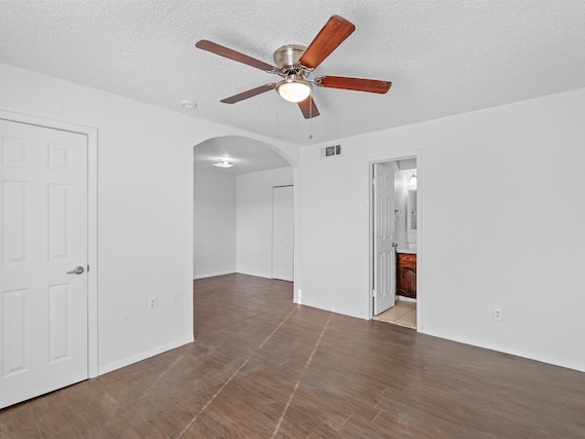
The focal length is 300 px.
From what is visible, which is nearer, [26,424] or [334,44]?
[334,44]

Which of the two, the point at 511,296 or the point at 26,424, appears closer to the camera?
the point at 26,424

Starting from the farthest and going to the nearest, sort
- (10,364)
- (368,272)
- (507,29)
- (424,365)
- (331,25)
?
(368,272) → (424,365) → (10,364) → (507,29) → (331,25)

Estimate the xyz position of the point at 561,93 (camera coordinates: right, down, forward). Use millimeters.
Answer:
(2490, -1167, 2711)

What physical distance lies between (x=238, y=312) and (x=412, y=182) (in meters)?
3.61

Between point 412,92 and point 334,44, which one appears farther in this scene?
point 412,92

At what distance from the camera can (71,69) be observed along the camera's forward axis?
7.67 feet

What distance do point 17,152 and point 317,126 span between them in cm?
284

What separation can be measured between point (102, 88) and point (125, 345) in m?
2.35

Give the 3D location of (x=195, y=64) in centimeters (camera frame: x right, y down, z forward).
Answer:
(-71, -115, 224)

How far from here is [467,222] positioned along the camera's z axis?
3.26m

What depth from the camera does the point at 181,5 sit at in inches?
64.1

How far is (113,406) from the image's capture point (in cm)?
225

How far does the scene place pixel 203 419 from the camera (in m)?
2.09

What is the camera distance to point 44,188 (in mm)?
2441

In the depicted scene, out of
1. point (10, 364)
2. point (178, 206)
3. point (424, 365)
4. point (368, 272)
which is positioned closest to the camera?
point (10, 364)

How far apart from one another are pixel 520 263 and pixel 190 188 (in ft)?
11.6

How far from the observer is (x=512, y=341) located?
2978mm

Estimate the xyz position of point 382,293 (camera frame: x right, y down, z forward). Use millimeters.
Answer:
(1317, 1074, 4325)

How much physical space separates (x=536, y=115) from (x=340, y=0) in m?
2.48

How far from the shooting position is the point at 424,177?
11.7 feet

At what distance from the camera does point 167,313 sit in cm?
319

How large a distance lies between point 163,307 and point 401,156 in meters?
3.26
